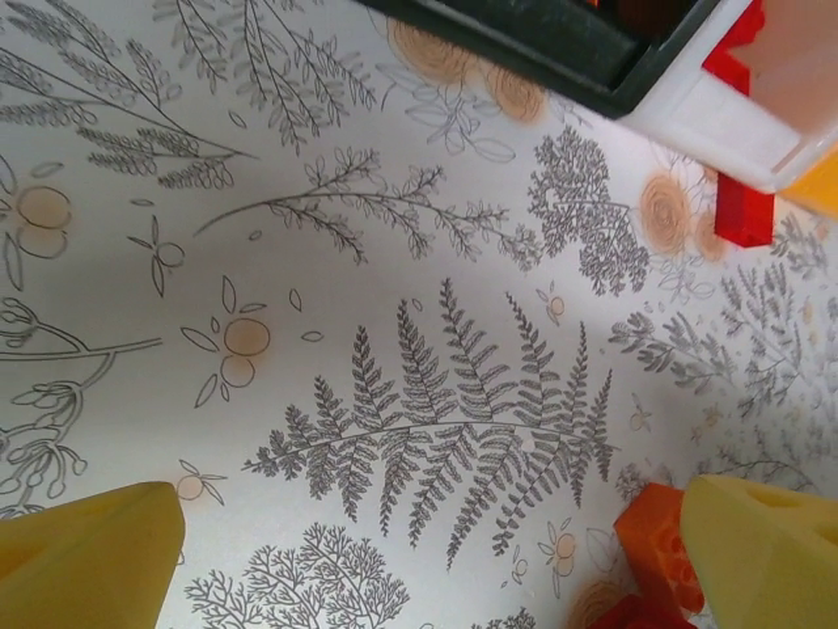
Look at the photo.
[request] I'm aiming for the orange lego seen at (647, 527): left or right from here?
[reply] Right
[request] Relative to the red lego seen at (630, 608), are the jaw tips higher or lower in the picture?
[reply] Higher
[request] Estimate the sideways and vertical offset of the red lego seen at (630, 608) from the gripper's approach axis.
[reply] 9.0 cm right / 14.4 cm down
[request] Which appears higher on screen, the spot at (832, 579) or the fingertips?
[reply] The fingertips
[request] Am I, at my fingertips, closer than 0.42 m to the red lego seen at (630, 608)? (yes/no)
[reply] Yes
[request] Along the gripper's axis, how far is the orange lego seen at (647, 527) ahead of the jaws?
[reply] Approximately 8.9 cm
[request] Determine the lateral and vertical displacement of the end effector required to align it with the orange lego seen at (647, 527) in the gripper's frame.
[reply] 9.5 cm right / 10.7 cm down
